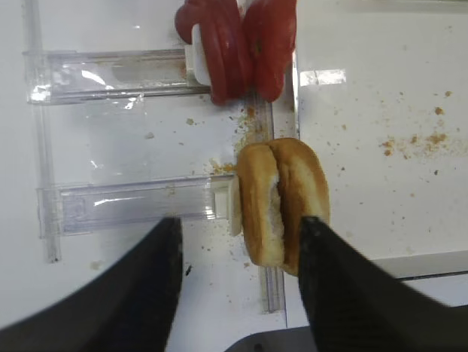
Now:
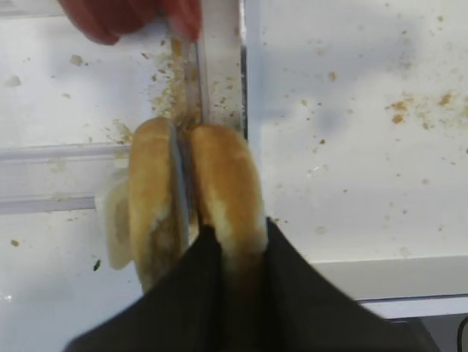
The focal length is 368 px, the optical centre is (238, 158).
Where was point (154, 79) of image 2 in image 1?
[236, 132]
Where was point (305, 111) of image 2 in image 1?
[330, 149]
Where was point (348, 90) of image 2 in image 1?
[355, 135]
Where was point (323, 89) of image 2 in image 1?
[339, 135]
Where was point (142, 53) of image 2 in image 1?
[229, 117]
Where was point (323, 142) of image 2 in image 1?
[343, 169]
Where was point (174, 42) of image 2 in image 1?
[249, 109]
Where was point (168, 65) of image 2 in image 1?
[245, 123]
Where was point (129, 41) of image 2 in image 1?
[222, 110]
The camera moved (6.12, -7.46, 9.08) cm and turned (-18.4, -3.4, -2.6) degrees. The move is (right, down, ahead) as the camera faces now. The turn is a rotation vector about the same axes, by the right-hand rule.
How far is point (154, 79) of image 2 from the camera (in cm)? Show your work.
Same point in image 1: (236, 132)
Lens distortion: small
With the camera's turn undone = (236, 132) rotated by (18.4, 3.4, 2.6) degrees = (263, 6)
Shift in x = 263 - 154 = 109 px
Pixels from centre = 263 - 238 = 25 px
Depth = (focal length * move right - pixels from centre * move ahead) / shift = (368 * 6.12 - 25 * 9.08) / 109 = (2252.16 - 227) / 109 = 2025.16 / 109 = 18.6 cm
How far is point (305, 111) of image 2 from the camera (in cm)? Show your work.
Same point in image 1: (330, 149)
Lens distortion: small
With the camera's turn undone = (330, 149) rotated by (18.4, 3.4, 2.6) degrees = (363, 29)
Shift in y = 29 - 111 = -82 px
Pixels from centre = 29 - 158 = -129 px
Depth = (focal length * move down - pixels from centre * move ahead) / shift = (368 * (-7.46) - (-129) * 9.08) / (-82) = (-2745.28 - (-1171.32)) / (-82) = -1573.96 / (-82) = 19.2 cm
